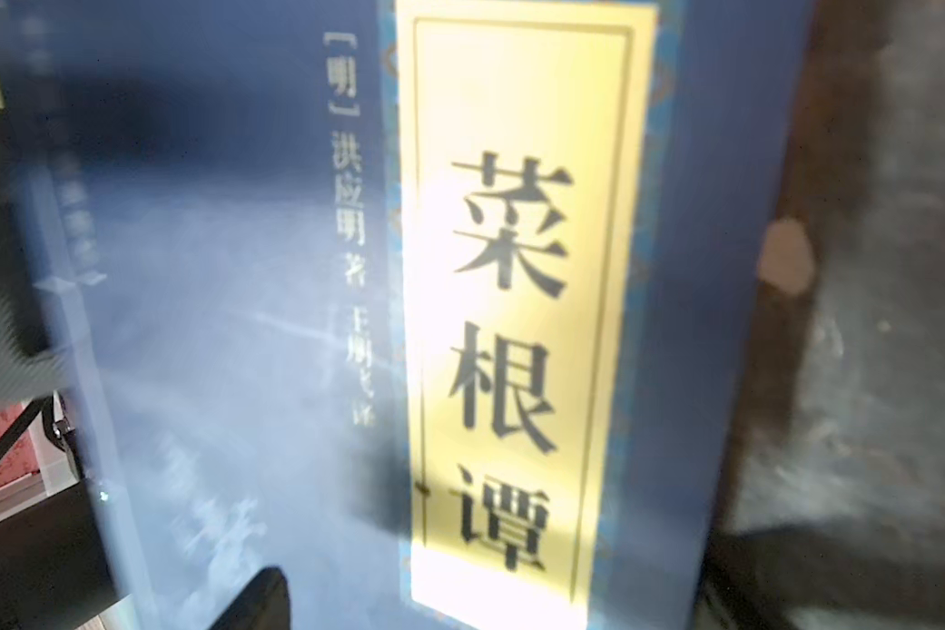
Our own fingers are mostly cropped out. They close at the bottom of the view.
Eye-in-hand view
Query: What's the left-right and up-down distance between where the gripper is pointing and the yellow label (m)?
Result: Right 0.005m, up 0.047m
